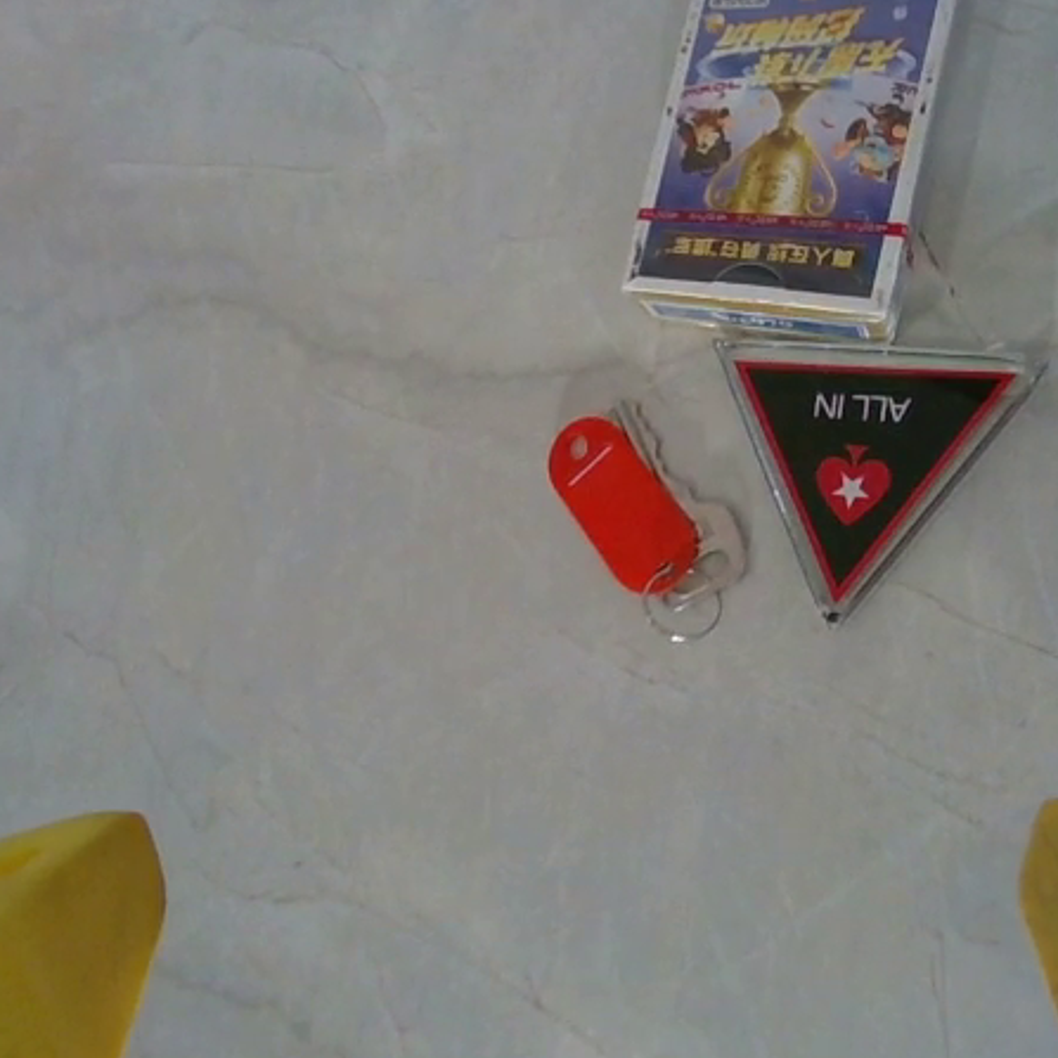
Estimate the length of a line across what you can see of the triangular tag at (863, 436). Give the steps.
True size ≈ 5.5 cm
Endpoints: (746, 341), (941, 499)
Size in the image = √((941 - 746)² + (499 - 341)²) = 251 px
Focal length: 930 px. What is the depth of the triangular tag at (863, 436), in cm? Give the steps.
Distance from the camera = focal length × true size / size in the image = 930 × 5.5 / 251 = 20.4 cm
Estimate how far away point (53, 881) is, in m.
0.078
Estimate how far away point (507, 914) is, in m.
0.222
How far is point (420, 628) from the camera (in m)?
0.244
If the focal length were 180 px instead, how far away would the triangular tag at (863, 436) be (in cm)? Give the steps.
Distance from the camera = focal length × true size / size in the image = 180 × 5.5 / 251 = 3.9 cm
